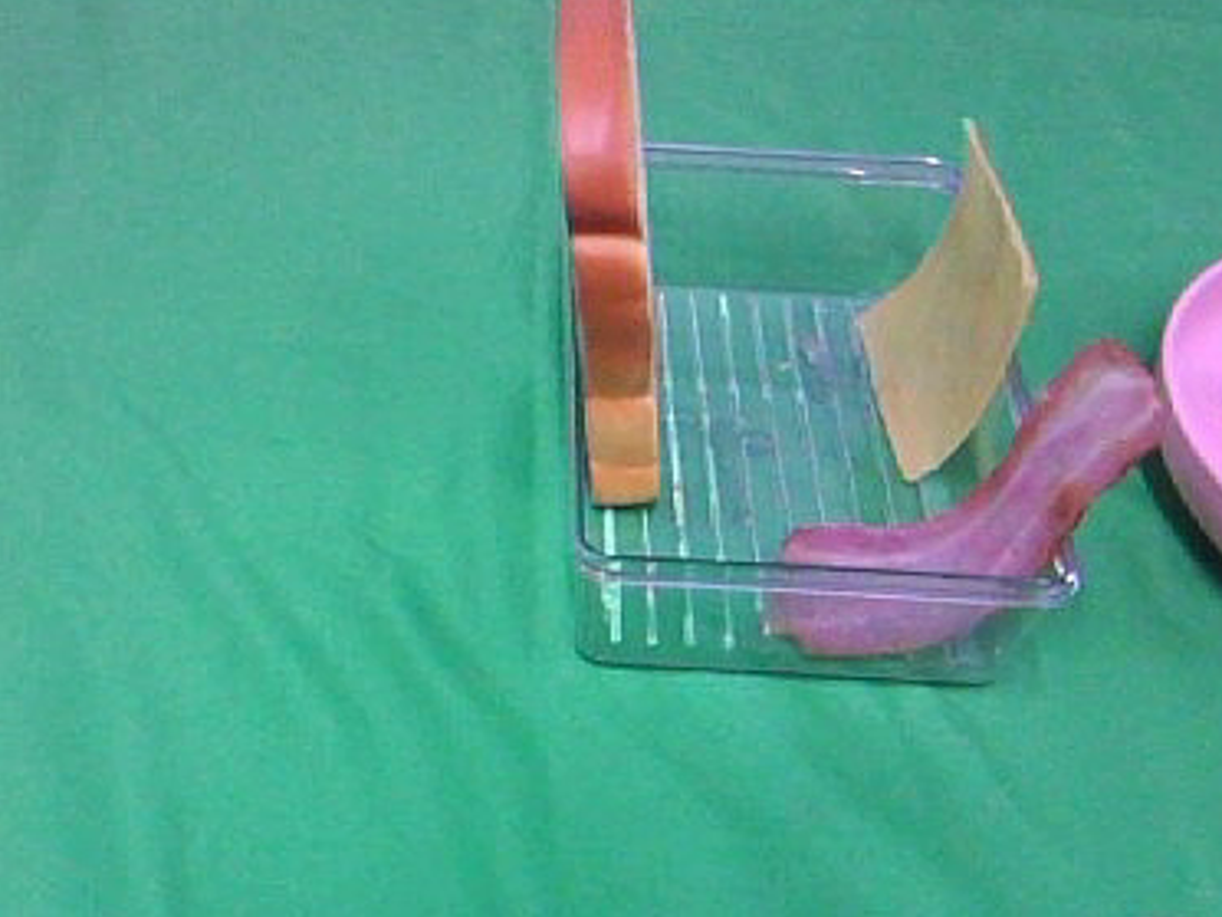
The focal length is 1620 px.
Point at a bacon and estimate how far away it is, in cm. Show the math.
Location: (1095, 422)
Edge pixels: (793, 636), (1160, 404)
Apparent size = √((1160 − 793)² + (636 − 404)²) = 434 px
Physical size ≈ 11.1 cm
Distance = focal length × physical size ÷ apparent size = 1620 × 11.1 ÷ 434 = 41.4 cm
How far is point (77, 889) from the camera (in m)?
0.409
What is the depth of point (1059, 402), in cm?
44.5
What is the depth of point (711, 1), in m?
0.705
